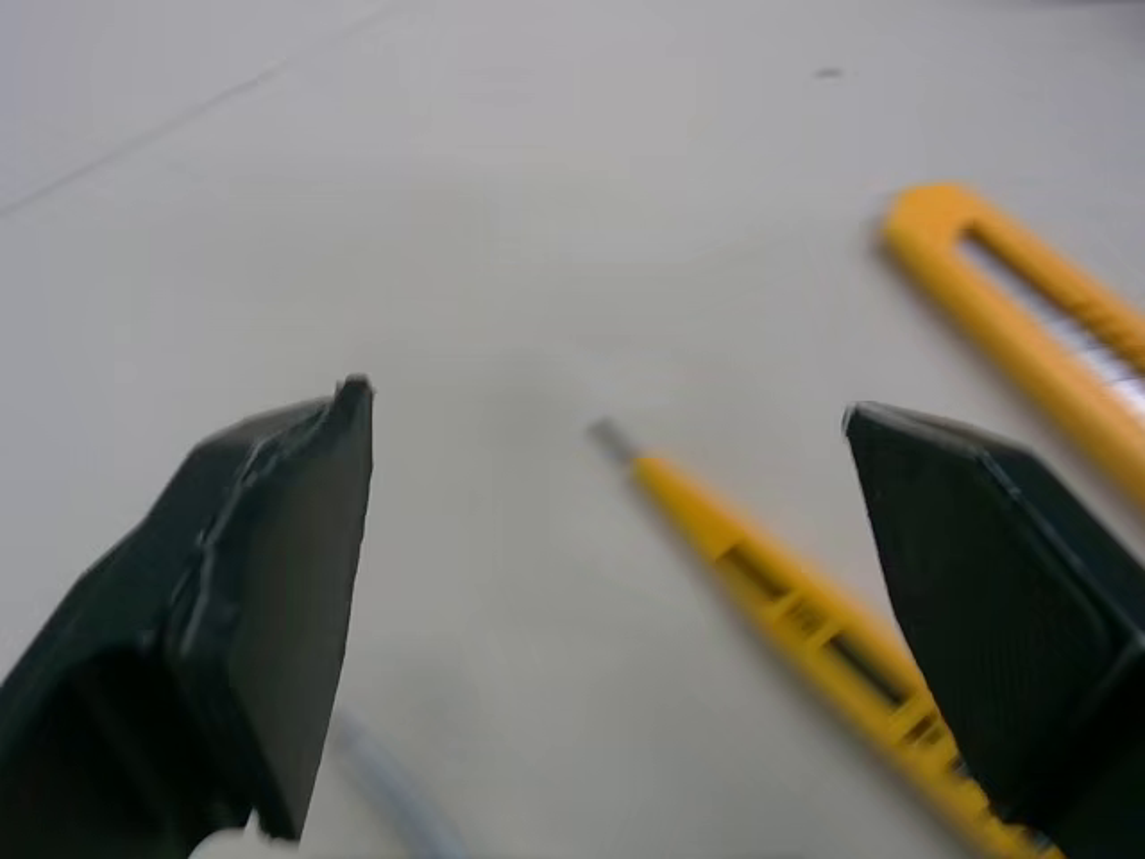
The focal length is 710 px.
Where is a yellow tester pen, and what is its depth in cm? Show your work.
Position in the image: (1056, 330)
Endpoints: (1005, 369), (1094, 280)
Apparent size = √((1094 - 1005)² + (369 - 280)²) = 126 px
True size ≈ 2.5 cm
Depth = focal length × true size / apparent size = 710 × 2.5 / 126 = 14.1 cm
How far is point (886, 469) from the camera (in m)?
0.089
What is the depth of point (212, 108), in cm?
24.8
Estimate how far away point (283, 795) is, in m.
0.065
